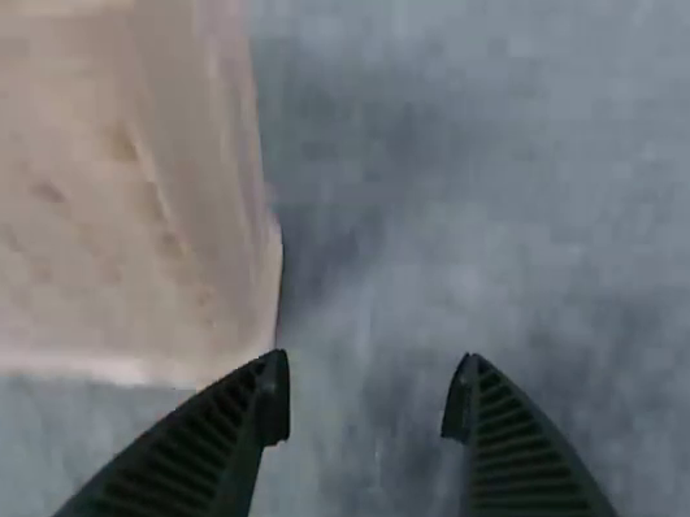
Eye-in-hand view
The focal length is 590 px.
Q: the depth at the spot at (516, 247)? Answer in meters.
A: 0.201 meters
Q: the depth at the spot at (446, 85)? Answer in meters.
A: 0.220 meters
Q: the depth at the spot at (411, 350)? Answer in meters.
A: 0.188 meters
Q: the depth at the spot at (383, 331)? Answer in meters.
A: 0.190 meters
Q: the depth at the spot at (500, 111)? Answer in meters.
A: 0.218 meters
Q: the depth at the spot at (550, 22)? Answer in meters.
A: 0.232 meters
